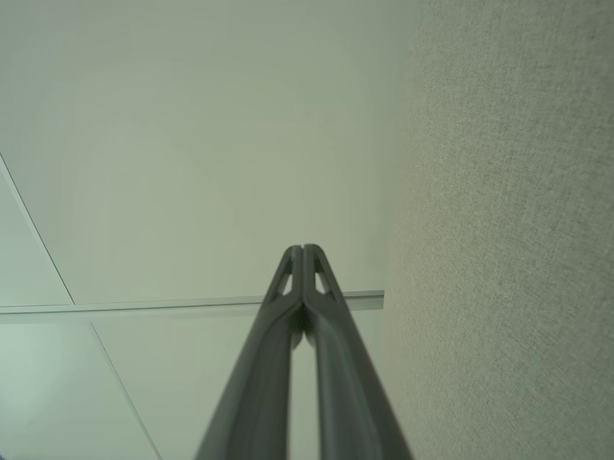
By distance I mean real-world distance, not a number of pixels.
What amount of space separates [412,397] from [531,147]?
29.1 centimetres

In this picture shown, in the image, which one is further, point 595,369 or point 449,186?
point 449,186

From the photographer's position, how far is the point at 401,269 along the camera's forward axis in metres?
0.36

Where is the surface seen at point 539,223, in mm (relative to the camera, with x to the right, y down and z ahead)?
(118, -3, 162)

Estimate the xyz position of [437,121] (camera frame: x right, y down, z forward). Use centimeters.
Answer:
(10.6, -8.8, 25.9)

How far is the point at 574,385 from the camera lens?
0.15m

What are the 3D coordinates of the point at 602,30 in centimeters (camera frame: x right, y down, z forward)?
(11.6, -7.8, 12.1)

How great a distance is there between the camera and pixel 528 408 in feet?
0.59

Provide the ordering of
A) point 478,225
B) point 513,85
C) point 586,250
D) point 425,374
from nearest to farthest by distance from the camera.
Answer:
1. point 586,250
2. point 513,85
3. point 478,225
4. point 425,374

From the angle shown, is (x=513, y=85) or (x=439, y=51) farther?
(x=439, y=51)

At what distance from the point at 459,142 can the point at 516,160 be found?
5.9cm

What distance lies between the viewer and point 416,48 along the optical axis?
29.6 cm

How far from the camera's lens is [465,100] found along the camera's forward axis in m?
0.22

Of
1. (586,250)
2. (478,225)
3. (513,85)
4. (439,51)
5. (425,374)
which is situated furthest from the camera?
(425,374)

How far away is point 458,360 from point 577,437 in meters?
0.10

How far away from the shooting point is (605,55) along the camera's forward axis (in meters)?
0.12

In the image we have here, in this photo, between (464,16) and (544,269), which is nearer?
(544,269)

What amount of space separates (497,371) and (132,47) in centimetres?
61.9

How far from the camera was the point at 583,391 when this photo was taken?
0.15m

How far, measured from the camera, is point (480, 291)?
0.21m

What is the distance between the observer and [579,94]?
0.13 meters

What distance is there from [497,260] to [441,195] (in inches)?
3.10

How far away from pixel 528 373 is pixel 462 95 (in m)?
0.18
